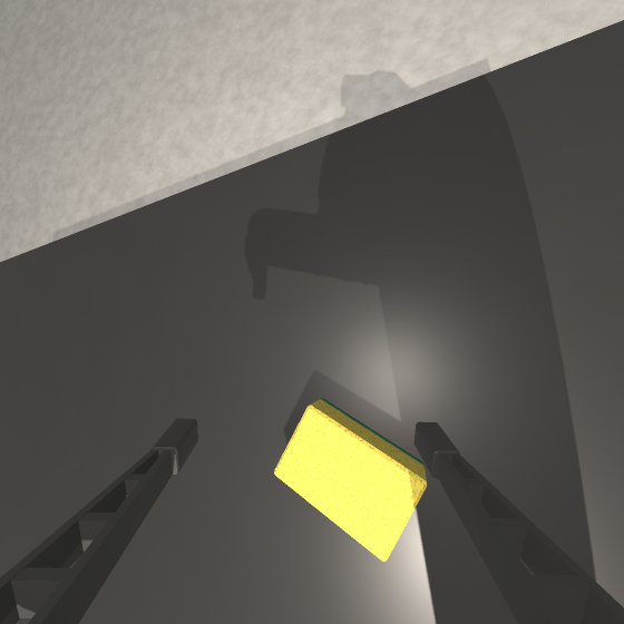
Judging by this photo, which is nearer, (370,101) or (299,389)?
(299,389)

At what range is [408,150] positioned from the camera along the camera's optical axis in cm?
24.1

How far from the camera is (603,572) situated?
17.0 centimetres

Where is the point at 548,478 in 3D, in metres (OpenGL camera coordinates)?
(0.153, -0.108, -0.184)

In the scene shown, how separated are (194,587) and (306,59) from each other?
1492 mm

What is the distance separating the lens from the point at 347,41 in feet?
3.46

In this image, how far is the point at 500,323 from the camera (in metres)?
0.20

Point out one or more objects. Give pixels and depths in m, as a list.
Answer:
- sponge (352, 476): 0.189 m

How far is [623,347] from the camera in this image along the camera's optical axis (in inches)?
7.10

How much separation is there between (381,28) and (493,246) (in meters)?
1.26

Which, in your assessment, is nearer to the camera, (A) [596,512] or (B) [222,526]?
(A) [596,512]

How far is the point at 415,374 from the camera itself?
0.710 ft

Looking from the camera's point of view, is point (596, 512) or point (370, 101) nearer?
point (596, 512)

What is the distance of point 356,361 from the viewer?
23.2cm

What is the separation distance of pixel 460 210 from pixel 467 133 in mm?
65

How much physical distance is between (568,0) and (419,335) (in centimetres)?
130.5

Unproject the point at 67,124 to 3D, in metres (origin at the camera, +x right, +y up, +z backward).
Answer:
(-1.332, 1.022, -1.545)

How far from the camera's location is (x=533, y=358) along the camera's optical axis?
194 millimetres
